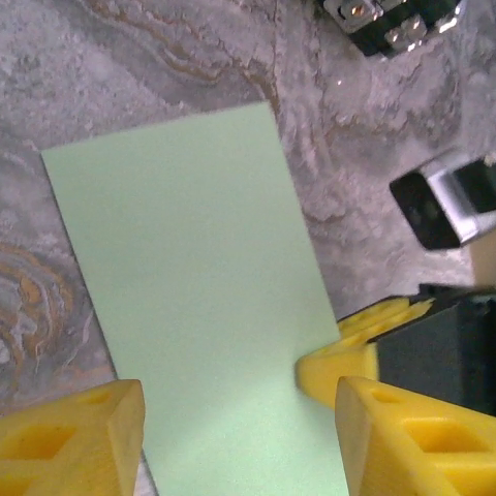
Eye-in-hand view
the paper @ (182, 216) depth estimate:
0.18m
